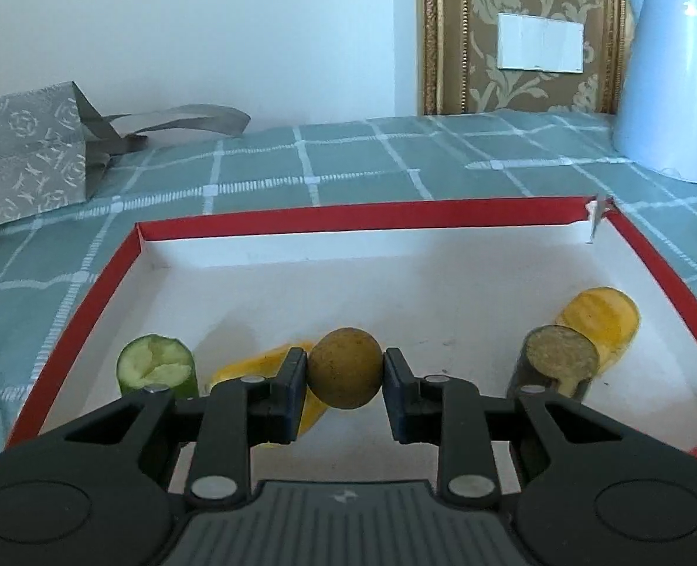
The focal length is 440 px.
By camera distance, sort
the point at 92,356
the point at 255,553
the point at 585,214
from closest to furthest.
the point at 255,553, the point at 92,356, the point at 585,214

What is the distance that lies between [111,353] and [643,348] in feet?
0.946

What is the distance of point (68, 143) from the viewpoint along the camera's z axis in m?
0.344

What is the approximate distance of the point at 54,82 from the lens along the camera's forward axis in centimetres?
53.0

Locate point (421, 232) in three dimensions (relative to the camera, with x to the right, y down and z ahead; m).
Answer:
(0.046, -0.032, 0.274)

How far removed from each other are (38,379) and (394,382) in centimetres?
15.4

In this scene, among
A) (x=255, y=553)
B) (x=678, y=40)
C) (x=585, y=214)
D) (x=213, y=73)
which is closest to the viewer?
(x=255, y=553)

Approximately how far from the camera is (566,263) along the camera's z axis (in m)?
0.263

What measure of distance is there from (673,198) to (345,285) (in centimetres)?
35.9

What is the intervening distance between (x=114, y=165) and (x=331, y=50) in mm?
377

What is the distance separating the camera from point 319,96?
0.654m

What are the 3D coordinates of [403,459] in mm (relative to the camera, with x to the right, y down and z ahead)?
(22, 71, 166)

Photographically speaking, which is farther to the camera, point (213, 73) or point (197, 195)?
point (213, 73)

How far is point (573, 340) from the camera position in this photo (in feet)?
0.549

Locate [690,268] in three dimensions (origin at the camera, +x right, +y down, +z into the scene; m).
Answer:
(0.262, -0.006, 0.262)

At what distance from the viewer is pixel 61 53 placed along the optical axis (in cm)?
50.8

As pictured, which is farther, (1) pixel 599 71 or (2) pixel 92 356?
(1) pixel 599 71

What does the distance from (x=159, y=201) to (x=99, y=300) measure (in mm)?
170

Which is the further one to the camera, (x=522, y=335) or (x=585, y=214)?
(x=585, y=214)

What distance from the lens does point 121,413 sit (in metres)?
0.085

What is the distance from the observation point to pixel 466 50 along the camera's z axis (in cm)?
56.8

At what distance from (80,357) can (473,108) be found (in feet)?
2.067

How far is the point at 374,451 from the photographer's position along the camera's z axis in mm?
170
